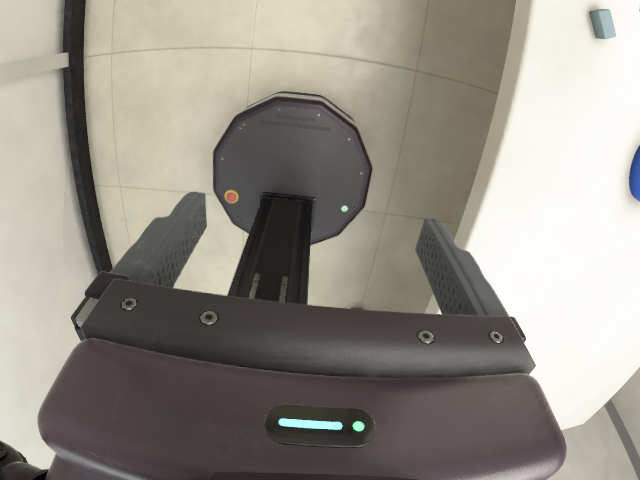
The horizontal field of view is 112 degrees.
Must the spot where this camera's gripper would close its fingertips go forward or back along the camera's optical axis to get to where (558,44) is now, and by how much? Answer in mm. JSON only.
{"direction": "forward", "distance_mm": 189}

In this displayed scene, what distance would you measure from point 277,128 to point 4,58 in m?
1.020

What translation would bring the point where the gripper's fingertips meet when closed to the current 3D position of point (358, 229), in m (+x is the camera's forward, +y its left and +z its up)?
(1.241, -0.169, 0.036)

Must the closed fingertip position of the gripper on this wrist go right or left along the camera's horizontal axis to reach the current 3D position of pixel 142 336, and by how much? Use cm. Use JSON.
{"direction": "left", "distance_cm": 3.5}

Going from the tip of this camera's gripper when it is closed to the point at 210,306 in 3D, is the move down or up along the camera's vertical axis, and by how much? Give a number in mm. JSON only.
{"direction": "down", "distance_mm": 25}

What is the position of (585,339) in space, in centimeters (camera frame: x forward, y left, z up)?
(72.0, -79.3, -29.7)

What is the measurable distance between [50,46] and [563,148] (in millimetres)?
1627

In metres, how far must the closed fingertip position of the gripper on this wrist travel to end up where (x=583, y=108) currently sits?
0.558

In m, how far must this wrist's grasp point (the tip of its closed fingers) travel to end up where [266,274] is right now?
0.547

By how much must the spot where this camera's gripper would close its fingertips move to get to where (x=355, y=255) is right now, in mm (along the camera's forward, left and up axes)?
(1312, -164, -79)

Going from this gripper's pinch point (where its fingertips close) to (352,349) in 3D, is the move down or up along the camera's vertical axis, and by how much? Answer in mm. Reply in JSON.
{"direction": "down", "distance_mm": 33}

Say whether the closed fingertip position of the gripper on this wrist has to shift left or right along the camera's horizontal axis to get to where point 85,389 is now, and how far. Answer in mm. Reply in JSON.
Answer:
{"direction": "left", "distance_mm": 41}

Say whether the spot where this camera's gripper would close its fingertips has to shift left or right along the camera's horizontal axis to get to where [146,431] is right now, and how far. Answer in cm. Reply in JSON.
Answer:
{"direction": "left", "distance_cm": 2.6}

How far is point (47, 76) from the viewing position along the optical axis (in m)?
0.849

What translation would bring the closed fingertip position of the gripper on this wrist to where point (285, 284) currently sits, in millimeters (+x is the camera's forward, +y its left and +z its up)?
(503, 68, -101)

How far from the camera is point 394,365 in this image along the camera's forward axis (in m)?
0.064

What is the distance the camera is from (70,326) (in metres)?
1.220

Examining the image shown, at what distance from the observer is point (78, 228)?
126.9 centimetres

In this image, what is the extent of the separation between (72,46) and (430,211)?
65.75 inches

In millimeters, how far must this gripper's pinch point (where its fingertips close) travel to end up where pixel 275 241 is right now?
654
